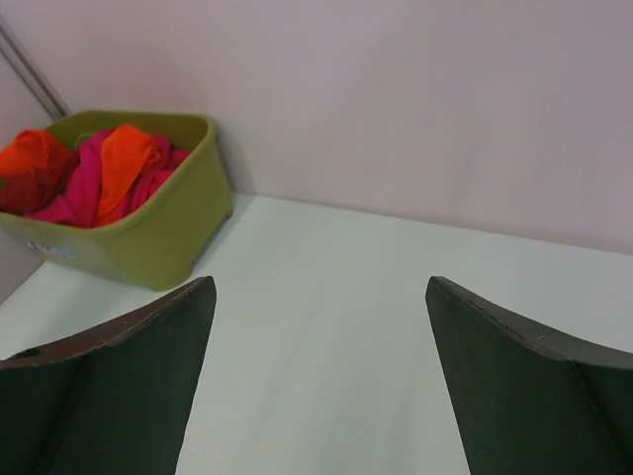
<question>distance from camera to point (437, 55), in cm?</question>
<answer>about 41.2 centimeters</answer>
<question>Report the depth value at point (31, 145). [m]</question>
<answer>about 0.690 meters</answer>
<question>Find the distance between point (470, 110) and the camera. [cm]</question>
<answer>about 44.1 centimeters</answer>
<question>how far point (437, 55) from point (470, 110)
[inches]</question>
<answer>about 2.9 inches</answer>
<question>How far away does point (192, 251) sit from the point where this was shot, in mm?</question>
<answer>about 611 millimeters</answer>
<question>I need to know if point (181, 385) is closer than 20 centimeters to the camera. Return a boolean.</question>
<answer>true</answer>
